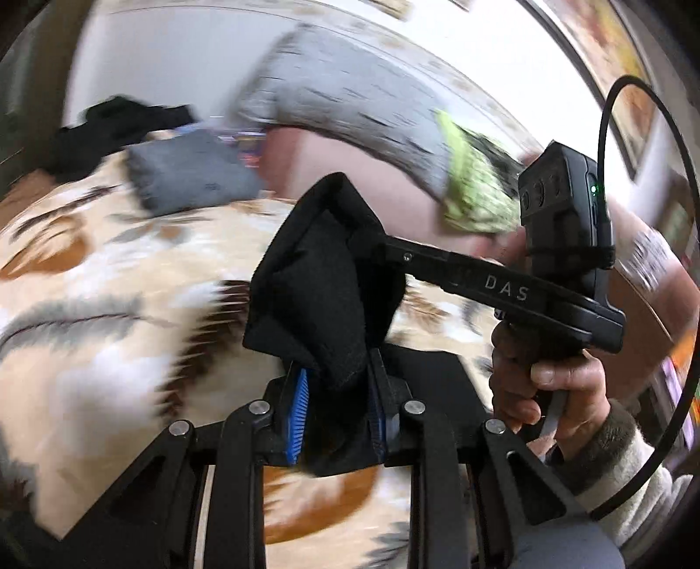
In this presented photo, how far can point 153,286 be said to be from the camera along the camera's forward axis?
0.250 metres

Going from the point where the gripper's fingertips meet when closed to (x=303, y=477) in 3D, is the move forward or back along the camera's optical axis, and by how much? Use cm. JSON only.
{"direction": "forward", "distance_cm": 5.1}

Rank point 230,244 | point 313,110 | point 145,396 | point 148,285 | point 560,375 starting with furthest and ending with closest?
point 313,110
point 230,244
point 148,285
point 145,396
point 560,375

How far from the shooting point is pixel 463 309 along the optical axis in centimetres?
52.6

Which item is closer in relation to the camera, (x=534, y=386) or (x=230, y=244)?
(x=534, y=386)

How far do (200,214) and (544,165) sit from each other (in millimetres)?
437

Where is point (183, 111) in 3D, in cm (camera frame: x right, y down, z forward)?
(-46.7, -53.7, 60.0)

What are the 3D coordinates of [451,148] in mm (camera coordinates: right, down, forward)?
(316, -379, 622)

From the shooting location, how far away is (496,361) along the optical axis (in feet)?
0.487

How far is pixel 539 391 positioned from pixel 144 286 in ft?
1.193

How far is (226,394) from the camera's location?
0.216 meters

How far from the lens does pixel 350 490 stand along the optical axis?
0.185 meters

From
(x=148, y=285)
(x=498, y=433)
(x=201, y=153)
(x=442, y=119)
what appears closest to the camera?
(x=498, y=433)

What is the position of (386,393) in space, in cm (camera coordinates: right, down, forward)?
(1.8, 3.8, 8.9)

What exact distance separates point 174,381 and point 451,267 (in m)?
0.231

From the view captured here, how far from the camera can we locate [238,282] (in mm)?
326

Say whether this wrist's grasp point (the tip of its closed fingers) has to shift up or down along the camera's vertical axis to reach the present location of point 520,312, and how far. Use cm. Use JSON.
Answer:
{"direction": "up", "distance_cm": 2.4}

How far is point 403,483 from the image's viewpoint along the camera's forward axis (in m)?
0.205

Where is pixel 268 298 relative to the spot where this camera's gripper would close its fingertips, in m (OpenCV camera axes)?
(-0.032, -0.029, -0.004)

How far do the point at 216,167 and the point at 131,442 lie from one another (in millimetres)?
460

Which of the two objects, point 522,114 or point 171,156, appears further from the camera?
point 522,114

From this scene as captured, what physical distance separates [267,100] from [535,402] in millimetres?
671

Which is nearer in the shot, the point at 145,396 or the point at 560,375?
the point at 560,375

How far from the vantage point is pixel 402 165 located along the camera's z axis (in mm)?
645

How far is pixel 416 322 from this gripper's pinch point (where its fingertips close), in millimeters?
320

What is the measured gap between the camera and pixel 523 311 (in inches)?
3.53

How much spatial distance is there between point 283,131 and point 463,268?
2.002ft
